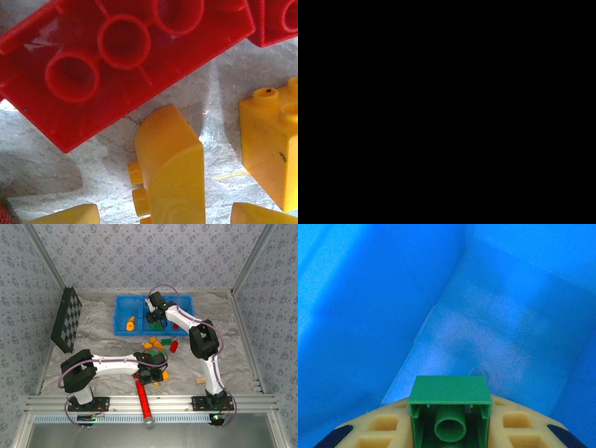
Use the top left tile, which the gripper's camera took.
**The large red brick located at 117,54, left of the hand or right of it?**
Left.

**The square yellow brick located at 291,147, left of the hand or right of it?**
Right.

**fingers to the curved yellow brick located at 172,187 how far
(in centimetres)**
About 2.9 cm.

